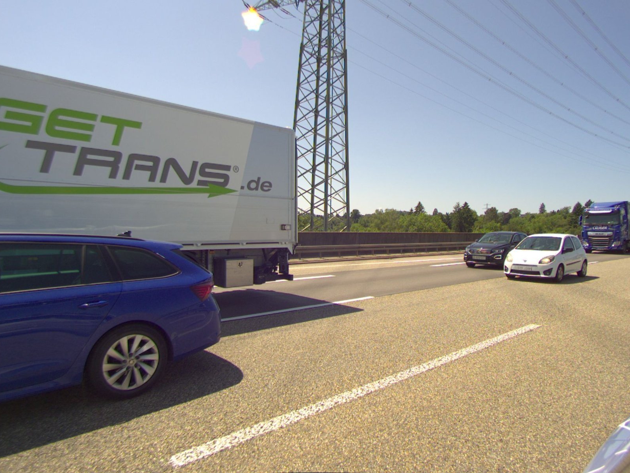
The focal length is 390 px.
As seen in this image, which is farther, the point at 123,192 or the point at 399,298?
the point at 399,298

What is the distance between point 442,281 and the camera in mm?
11899

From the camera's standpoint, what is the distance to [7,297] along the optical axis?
118 inches

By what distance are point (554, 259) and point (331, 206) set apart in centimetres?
3887

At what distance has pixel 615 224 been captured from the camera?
28.6 m

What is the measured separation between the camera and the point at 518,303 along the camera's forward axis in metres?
8.20

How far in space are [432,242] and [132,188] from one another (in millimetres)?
24302

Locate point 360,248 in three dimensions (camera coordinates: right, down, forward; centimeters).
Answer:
(249, 61, 2133)

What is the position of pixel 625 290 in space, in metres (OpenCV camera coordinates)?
(8.09, 1.35, 10.11)

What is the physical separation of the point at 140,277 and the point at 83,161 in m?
3.27

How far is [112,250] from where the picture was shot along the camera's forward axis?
3543 millimetres

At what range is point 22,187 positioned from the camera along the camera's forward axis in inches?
216

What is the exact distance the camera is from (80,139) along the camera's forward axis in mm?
5937

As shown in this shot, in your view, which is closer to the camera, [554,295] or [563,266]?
[554,295]

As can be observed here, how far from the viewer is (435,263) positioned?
712 inches

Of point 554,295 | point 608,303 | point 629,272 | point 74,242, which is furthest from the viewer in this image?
point 629,272

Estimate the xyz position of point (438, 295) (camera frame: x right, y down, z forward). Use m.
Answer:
(2.94, 1.36, 9.29)

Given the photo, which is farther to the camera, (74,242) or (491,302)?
(491,302)

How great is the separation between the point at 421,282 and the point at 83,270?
967 centimetres

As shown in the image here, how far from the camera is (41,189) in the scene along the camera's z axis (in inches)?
221

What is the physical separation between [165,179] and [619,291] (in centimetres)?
1112

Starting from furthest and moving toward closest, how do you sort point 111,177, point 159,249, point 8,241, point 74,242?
point 111,177, point 159,249, point 74,242, point 8,241

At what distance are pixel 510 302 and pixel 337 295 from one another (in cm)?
376
